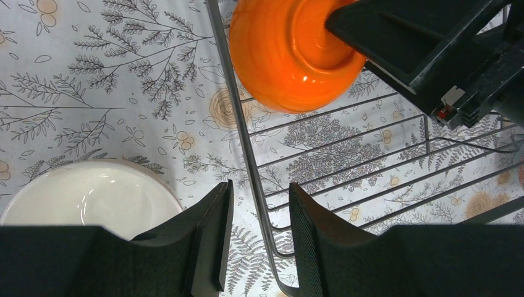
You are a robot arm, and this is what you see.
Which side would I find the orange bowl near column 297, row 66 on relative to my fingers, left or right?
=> right
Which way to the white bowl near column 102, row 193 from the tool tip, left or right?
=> left
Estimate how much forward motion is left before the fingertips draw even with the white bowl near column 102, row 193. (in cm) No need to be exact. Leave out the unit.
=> 4
